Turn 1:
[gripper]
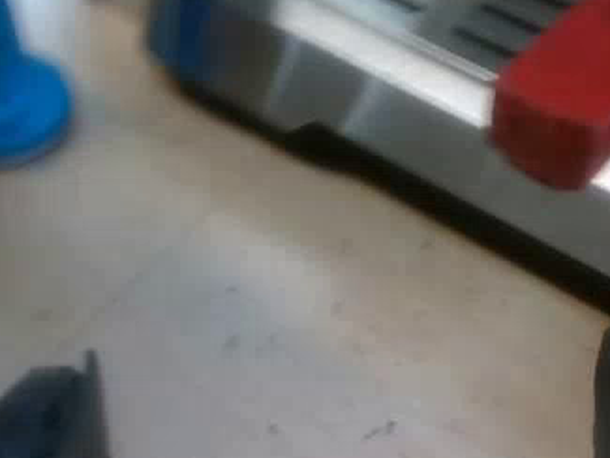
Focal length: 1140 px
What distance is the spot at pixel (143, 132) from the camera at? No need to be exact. It's roughly 41 cm from the lens.
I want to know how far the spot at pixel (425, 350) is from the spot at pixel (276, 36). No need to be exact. That's roughly 11 cm.
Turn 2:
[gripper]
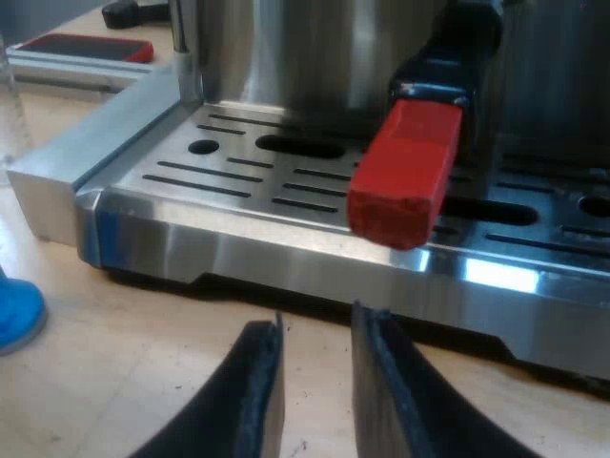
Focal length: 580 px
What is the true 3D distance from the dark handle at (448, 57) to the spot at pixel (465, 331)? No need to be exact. 14 cm
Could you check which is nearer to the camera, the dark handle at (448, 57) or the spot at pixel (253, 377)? The spot at pixel (253, 377), by the look of it.
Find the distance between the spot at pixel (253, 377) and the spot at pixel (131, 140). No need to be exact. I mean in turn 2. Approximately 32 cm.
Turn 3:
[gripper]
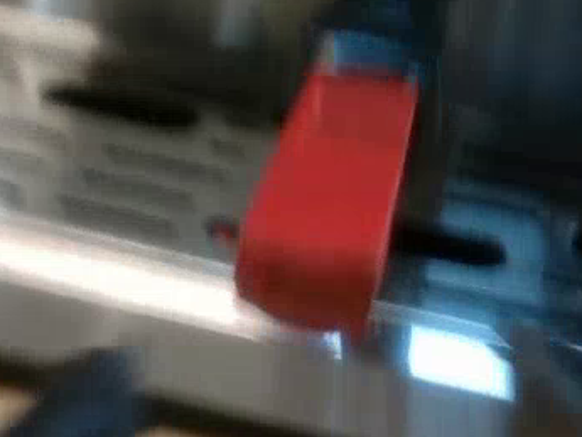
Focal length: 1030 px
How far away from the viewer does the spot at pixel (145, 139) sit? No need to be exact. The camera is 36 cm from the spot at pixel (145, 139).
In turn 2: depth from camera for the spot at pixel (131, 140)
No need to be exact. Its depth is about 38 cm.
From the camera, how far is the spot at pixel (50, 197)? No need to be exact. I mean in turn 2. I'd say 36 cm.
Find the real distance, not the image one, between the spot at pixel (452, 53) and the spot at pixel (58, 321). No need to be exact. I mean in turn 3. ~16 cm
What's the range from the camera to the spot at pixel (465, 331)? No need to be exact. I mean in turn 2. The spot at pixel (465, 331) sits about 27 cm away.
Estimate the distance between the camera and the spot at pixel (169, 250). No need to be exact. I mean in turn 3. I'd estimate 31 cm.
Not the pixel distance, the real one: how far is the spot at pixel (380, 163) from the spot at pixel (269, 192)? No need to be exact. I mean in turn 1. My estimate is 4 cm.
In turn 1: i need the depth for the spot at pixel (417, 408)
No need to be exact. The spot at pixel (417, 408) sits about 33 cm away.
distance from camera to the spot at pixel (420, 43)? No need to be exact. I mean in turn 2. The spot at pixel (420, 43) sits about 33 cm away.
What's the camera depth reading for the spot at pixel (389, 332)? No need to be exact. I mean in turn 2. The spot at pixel (389, 332) sits about 10 cm away.
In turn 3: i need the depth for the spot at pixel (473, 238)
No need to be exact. Its depth is about 32 cm.
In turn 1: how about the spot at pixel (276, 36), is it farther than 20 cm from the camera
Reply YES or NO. YES
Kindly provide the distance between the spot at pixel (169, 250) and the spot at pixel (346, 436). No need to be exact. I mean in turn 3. Around 8 cm, point to point.
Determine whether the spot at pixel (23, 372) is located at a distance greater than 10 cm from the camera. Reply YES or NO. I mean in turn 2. YES
